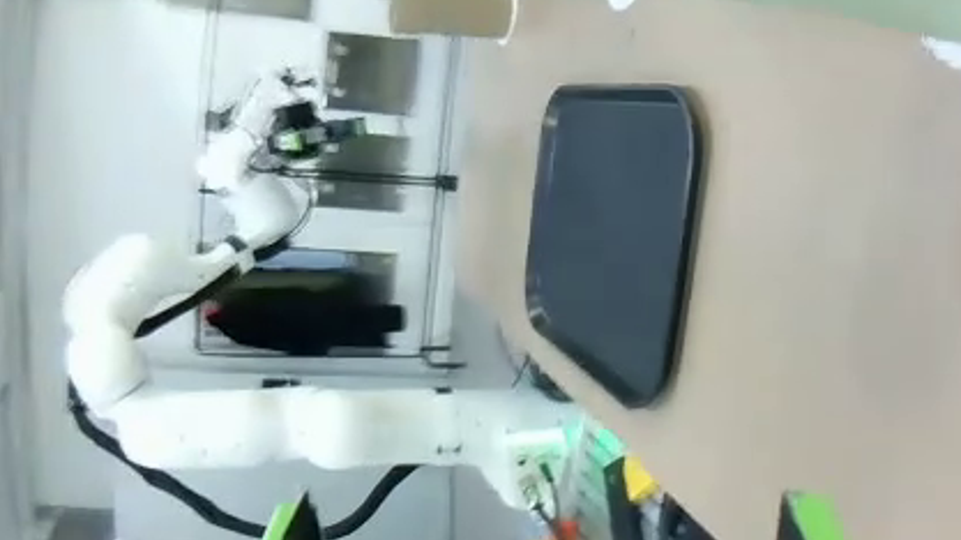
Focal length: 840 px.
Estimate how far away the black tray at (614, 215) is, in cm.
74.3
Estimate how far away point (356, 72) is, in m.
4.096
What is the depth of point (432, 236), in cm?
433.7
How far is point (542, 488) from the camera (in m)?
1.151
